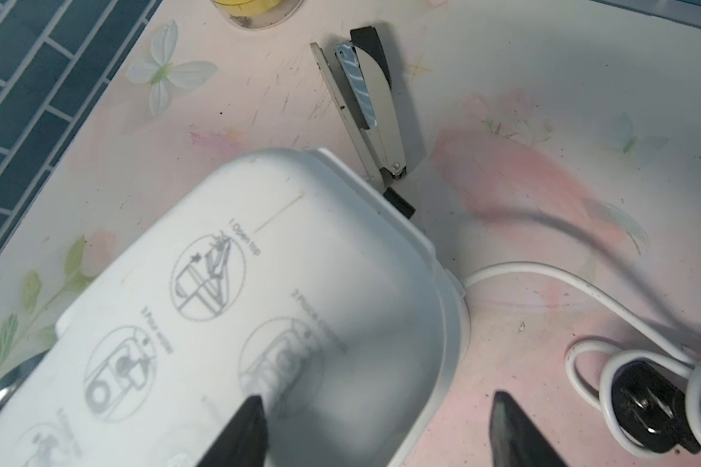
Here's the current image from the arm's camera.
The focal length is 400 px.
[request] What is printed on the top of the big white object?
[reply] It has grey line drawings inside circles, with small lettering beside them.
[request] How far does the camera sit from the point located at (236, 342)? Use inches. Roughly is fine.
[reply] From where the picture was taken, the point located at (236, 342) is about 4 in away.
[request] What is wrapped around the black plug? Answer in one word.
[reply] Cord
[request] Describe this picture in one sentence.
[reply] A large white plastic object sits on a pink and white floral surface, with a narrow hinged gadget behind it, a white cable and black plug to the right, and blue tiles in the upper left corner.
